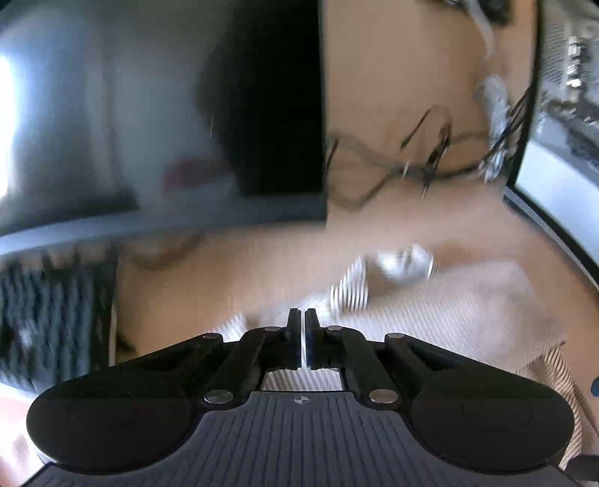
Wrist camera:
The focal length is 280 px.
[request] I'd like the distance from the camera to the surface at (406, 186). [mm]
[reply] 379 mm
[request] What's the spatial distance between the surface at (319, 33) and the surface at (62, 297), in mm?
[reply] 269 mm
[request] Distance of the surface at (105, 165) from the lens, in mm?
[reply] 140 mm
